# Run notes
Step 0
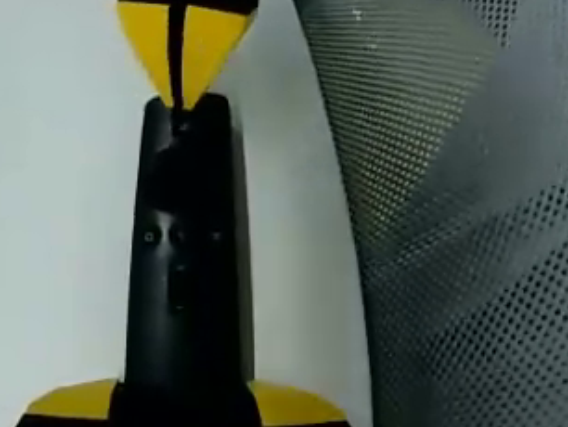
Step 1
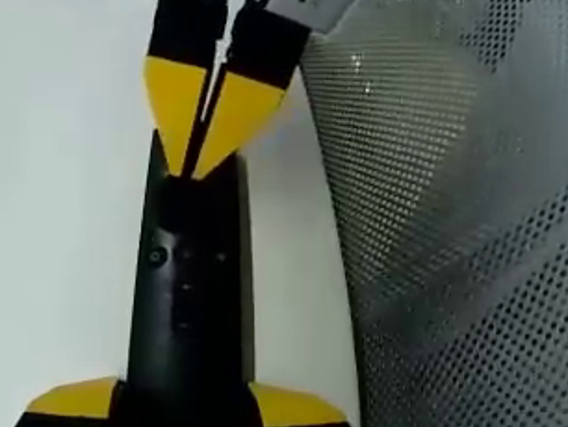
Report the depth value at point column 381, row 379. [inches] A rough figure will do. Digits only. 6
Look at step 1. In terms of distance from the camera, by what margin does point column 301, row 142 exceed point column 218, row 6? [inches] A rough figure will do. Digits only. 4
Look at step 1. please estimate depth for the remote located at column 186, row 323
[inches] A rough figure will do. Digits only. 6
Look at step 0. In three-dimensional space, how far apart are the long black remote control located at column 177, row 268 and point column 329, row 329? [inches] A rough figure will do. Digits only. 3
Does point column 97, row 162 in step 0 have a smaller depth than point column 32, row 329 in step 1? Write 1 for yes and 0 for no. 0
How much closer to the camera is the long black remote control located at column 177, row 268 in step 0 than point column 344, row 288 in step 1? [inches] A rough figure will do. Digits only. 2
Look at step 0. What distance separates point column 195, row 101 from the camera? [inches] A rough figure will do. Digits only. 6
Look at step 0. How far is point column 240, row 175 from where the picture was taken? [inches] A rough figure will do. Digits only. 7
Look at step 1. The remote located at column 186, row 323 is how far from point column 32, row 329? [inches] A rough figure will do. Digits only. 3
